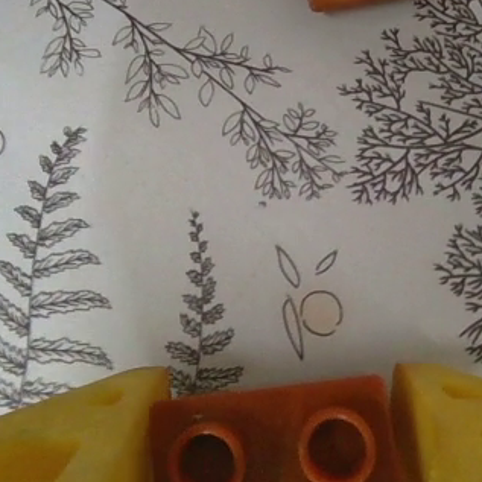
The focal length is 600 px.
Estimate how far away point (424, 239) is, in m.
0.10
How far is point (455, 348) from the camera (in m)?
0.10
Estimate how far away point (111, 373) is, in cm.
9.9
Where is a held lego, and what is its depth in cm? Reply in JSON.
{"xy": [271, 456], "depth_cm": 7.8}
